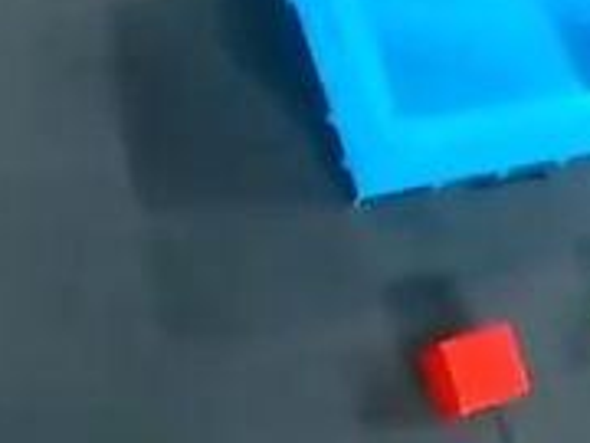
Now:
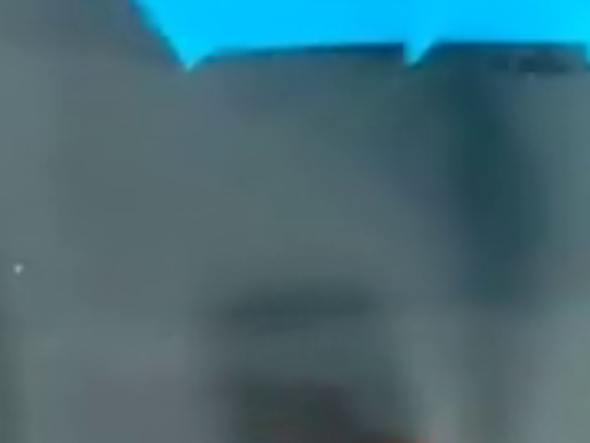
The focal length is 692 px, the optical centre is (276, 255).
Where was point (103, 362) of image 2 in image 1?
[349, 323]
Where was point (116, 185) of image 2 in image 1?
[339, 253]
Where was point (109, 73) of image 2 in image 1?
[325, 211]
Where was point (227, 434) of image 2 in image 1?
[405, 343]
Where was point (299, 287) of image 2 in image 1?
[418, 279]
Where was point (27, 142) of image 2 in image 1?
[297, 241]
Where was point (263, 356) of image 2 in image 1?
[411, 307]
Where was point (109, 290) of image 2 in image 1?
[346, 293]
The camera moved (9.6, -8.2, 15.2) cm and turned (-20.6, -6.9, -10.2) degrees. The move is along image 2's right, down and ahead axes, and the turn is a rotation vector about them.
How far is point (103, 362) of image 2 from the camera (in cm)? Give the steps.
In image 1: (349, 323)
Lens distortion: too large to triangulate
Estimated depth ≈ 11.6 cm
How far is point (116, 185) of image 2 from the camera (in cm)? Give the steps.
In image 1: (339, 253)
Lens distortion: small
Corrected for the turn = (339, 253) rotated by (20.6, 6.9, 10.2) degrees = (455, 12)
Disparity in x = 455 - 116 = 339 px
Pixels from centre = 455 - 276 = 179 px
Depth = (focal length · move right - pixels from centre · move ahead) / disparity = (692 · 9.6 - 179 · 15.2) / 339 = (6643.2 - 2720.8) / 339 = 3922.4 / 339 = 11.6 cm
